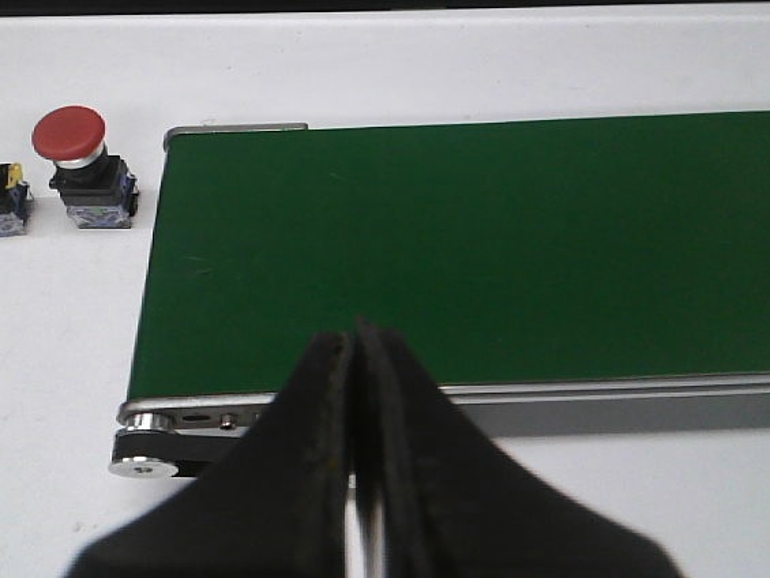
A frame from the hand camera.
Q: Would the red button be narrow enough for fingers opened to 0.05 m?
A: Yes.
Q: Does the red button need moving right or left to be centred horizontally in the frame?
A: right
